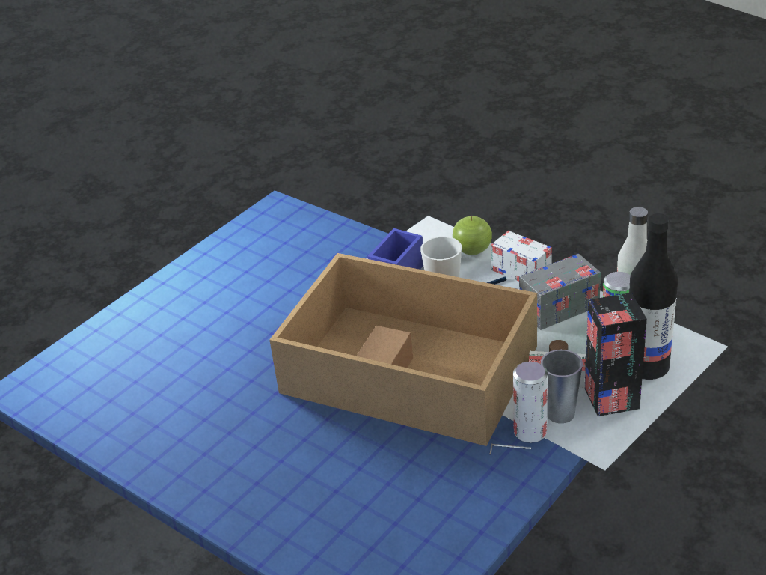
How broad is the can at pixel [529, 401]?
Answer: My estimate is 0.05 m.
Can the hand, opened 0.08 m, get around the box at pixel [518, 255]?
Answer: nope
From where this photo was taken, how far away is the box at pixel [518, 255]?
Answer: It's about 2.14 m away.
Please estimate how far the bottle at pixel [656, 298] lies from the cup at pixel [562, 384].
Answer: About 0.21 m, straight-line.
